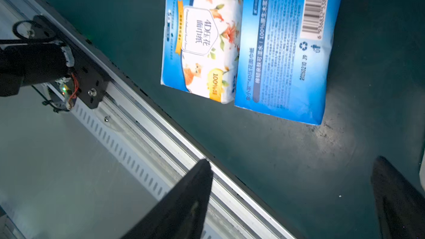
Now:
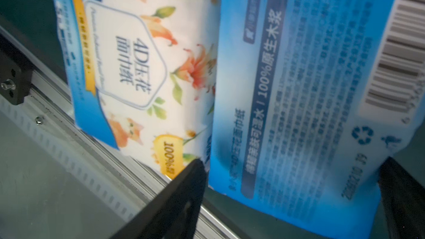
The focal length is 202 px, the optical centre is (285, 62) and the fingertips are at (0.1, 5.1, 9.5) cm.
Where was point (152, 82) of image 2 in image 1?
[211, 40]
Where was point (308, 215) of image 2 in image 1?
[287, 100]
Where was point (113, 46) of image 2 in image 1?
[195, 25]
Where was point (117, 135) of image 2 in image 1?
[186, 78]
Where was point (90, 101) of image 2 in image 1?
[176, 58]
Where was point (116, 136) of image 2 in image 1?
[186, 79]
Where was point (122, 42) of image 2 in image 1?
[199, 22]
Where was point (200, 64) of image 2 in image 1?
[232, 30]
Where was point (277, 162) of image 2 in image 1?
[270, 72]
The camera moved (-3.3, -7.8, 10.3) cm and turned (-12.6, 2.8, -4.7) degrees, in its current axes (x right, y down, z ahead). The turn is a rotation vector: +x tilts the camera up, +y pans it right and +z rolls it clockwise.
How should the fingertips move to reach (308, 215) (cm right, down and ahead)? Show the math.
Same point in image 1: (287, 100)
Lens distortion: small
With the camera's turn undone = (287, 100) rotated by (12.6, -2.8, 4.7) degrees = (276, 55)
Parallax in y = 55 − 215 = -160 px
Pixels from centre = 55 − 62 = -7 px
Depth = (focal length × move down − pixels from centre × move ahead) ÷ parallax = (202 × (-7.8) − (-7) × 10.3) ÷ (-160) = (-1575.6 − (-72.1)) ÷ (-160) = -1503.5 ÷ (-160) = 9.4 cm
Right of the camera ≈ 1.1 cm
Down from the camera ≈ 6.7 cm
From the fingertips = (right, down, depth) − fingertips = (1.1, 6.7, 9.4) − (0.1, 5.1, 9.5) = (1.0, 1.6, -0.1) cm
Would the fingertips close on that exact spot? maybe
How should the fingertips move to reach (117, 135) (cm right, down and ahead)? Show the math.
Same point in image 1: (186, 78)
Lens distortion: small
With the camera's turn undone = (186, 78) rotated by (12.6, -2.8, 4.7) degrees = (173, 24)
Parallax in y = 24 − 135 = -111 px
Pixels from centre = 24 − 62 = -38 px
Depth = (focal length × move down − pixels from centre × move ahead) ÷ parallax = (202 × (-7.8) − (-38) × 10.3) ÷ (-111) = (-1575.6 − (-391.4)) ÷ (-111) = -1184.2 ÷ (-111) = 10.7 cm
Right of the camera ≈ -8.9 cm
Down from the camera ≈ 3.7 cm
From the fingertips = (right, down, depth) − fingertips = (-8.9, 3.7, 10.7) − (0.1, 5.1, 9.5) = (-9.0, -1.4, 1.2) cm
Would the fingertips close on that exact spot? no
